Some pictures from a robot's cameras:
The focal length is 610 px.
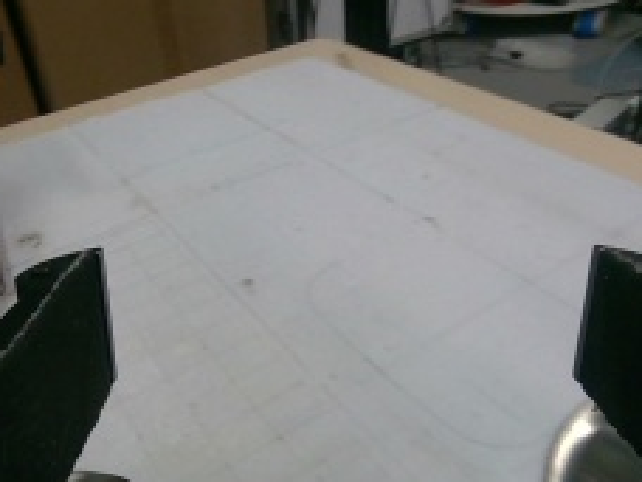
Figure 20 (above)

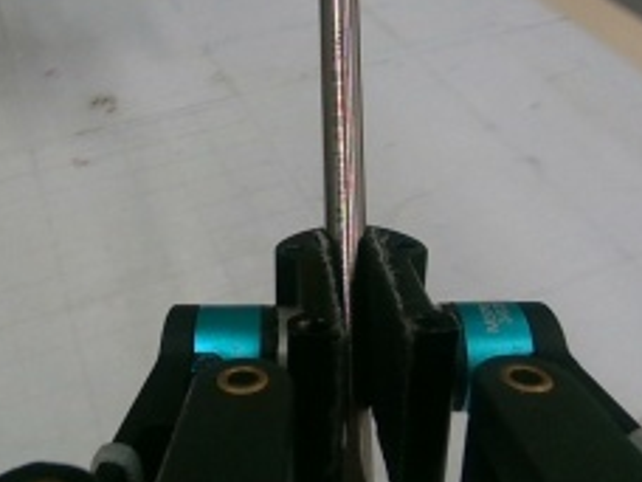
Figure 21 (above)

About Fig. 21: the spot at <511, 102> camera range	38.9 cm
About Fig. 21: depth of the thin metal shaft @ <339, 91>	10.3 cm
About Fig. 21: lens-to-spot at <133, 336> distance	25.4 cm
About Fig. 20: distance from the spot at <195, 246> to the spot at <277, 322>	9.0 cm
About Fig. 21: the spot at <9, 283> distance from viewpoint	27.0 cm
